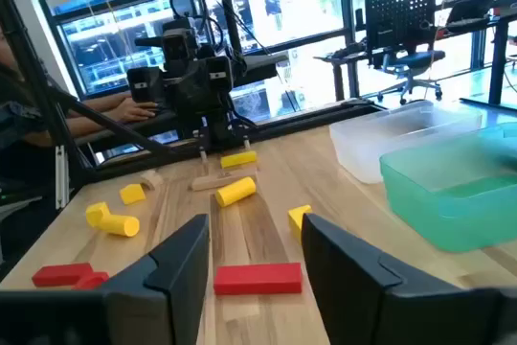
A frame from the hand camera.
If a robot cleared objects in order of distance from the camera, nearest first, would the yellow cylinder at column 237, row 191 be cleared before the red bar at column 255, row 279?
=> no
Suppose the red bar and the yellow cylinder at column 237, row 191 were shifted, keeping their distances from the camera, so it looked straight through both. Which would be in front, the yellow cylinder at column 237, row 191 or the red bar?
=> the red bar
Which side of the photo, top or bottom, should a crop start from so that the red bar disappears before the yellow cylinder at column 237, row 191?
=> bottom
